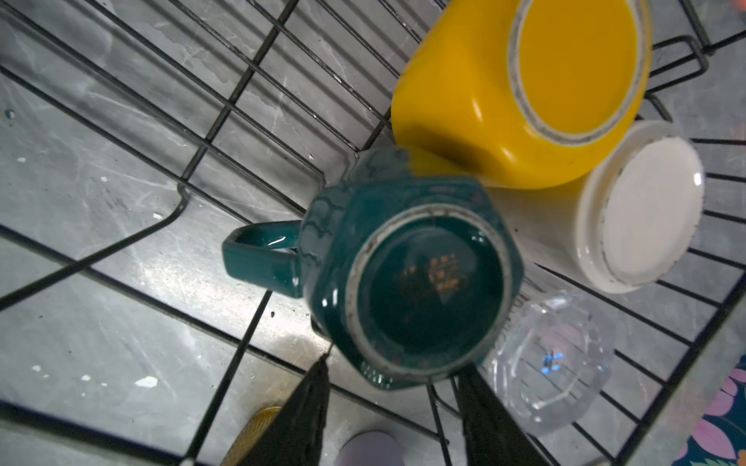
1. After a 4.7 inches push forward along its pointing axis, is the end effector still shy of the white mug at pixel column 641, row 210?
no
2. After a 2 inches push forward along its pointing axis, is the end effector still shy of the yellow mug at pixel column 504, row 120?
no
3. What translation, sideways and vertical only, points the jaws at the white mug at pixel column 641, row 210? In inches, please.
5 inches right; 1 inch up
4. If the end effector should aim straight at the yellow mug at pixel column 504, row 120, what in-plane move is needed? In inches, please.
1 inch right; 3 inches up
